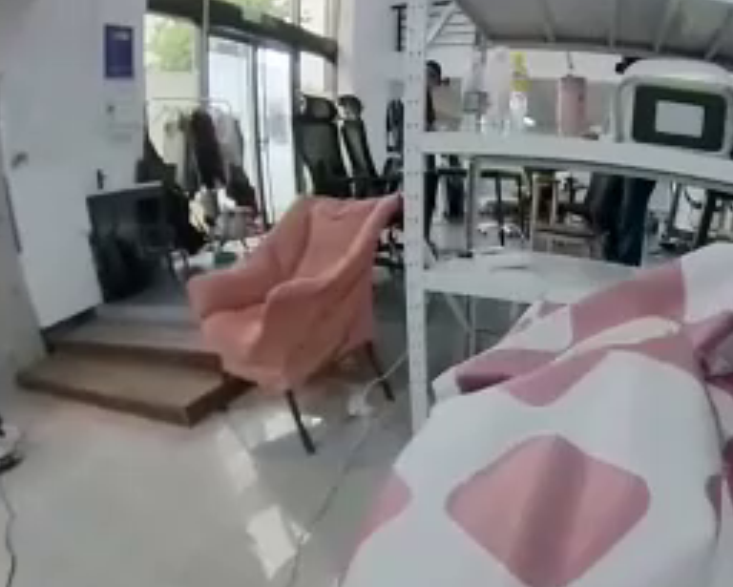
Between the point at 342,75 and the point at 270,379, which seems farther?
the point at 342,75

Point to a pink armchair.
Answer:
(304, 279)

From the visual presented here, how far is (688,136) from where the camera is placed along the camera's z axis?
910 millimetres

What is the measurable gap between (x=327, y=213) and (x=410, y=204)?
2.953ft

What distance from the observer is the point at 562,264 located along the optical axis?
1.416 meters

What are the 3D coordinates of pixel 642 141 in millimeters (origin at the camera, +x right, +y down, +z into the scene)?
(649, -428, 968)

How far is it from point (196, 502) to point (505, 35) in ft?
6.262

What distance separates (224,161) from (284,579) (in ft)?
13.811

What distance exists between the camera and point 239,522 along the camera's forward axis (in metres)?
1.259

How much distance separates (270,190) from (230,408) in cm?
437.7

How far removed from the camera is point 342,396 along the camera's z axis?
6.564 ft

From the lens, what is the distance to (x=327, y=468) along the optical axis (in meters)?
1.479

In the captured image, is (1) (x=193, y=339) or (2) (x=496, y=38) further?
(1) (x=193, y=339)

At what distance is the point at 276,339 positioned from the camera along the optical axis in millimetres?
1542

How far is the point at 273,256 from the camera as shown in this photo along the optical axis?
6.798 feet

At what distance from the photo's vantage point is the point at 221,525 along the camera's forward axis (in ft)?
4.134

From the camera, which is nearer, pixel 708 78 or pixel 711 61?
pixel 708 78

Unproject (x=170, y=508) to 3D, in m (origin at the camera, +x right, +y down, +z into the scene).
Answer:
(-0.705, 0.667, 1.372)
